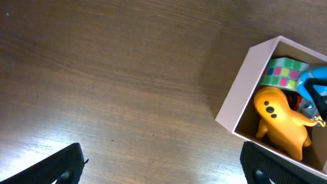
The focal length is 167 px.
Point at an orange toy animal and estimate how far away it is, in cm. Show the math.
Pixel: (281, 120)
Endpoints: (254, 103), (310, 142)
Apparent span = √((310 - 254)² + (142 - 103)²) = 68 px
Actual span ≈ 13.1 cm
Depth = focal length × actual span / apparent span = 167 × 13.1 / 68 = 32.2 cm
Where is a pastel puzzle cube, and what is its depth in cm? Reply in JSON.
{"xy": [283, 72], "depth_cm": 32.6}
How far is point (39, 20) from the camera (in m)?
0.390
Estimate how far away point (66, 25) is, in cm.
38.9
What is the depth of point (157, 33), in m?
0.385
